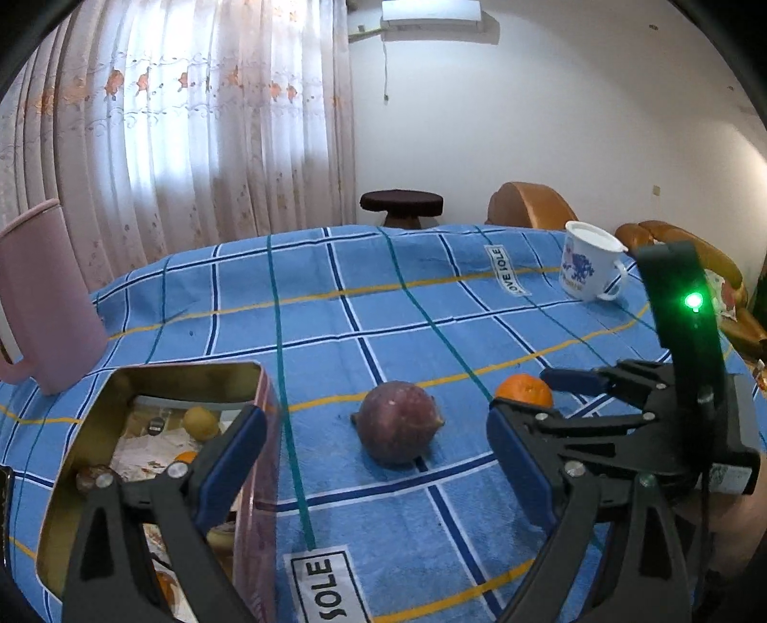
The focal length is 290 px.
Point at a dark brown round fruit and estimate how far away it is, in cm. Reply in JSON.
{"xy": [398, 420], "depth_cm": 15.5}
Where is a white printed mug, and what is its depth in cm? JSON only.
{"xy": [589, 256], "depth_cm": 31.5}
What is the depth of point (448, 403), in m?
0.215
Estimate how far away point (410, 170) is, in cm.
222.3
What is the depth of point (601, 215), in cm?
190.8
